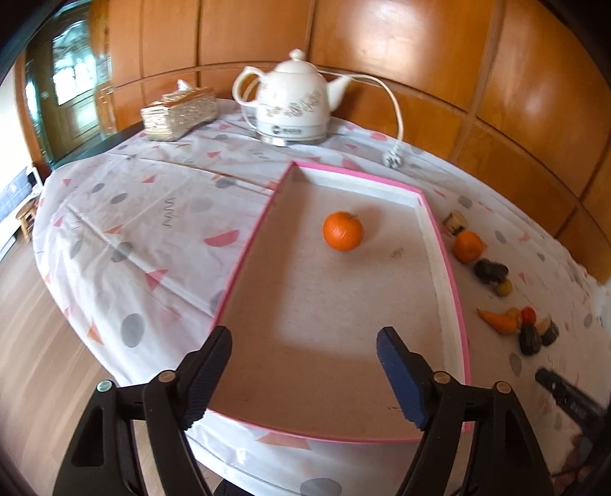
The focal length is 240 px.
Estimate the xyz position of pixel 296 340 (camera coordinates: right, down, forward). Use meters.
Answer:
(-0.005, 0.056, 0.171)

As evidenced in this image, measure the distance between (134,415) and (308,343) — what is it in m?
0.132

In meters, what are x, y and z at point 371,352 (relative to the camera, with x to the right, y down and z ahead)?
(0.054, 0.068, 0.169)

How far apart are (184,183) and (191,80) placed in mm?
562

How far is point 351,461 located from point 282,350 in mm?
100

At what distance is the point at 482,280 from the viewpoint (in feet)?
0.782

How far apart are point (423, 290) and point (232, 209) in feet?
0.763

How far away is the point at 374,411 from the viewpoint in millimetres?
139

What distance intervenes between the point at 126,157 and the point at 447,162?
0.729 metres

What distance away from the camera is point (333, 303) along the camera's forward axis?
19.5 cm

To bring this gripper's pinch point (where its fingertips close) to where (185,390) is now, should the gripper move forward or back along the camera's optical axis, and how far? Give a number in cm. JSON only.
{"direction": "back", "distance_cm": 6.7}

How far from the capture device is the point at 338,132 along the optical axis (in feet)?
1.542

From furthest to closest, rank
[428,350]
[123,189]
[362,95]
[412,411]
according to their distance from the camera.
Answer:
[362,95]
[123,189]
[428,350]
[412,411]

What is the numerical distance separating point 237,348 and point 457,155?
0.558 metres

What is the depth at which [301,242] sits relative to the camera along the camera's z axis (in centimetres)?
23.6

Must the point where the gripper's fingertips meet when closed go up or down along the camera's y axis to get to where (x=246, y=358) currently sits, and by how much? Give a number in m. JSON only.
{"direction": "down", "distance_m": 0.033}

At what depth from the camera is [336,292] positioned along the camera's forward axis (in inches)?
7.99

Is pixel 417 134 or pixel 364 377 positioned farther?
pixel 417 134

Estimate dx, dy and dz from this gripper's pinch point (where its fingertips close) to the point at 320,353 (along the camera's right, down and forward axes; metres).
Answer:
(0.013, 0.031, 0.036)

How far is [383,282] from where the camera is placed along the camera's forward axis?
0.214 meters

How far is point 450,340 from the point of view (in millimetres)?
167

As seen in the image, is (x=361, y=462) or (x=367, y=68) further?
(x=367, y=68)

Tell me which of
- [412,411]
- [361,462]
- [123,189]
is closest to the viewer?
[412,411]

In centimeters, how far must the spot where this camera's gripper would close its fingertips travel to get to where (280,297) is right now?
6.7

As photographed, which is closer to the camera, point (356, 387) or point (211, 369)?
point (211, 369)

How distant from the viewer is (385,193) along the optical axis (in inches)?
11.89

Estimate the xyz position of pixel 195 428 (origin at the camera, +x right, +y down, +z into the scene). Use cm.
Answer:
(-7.8, 11.8, 12.8)
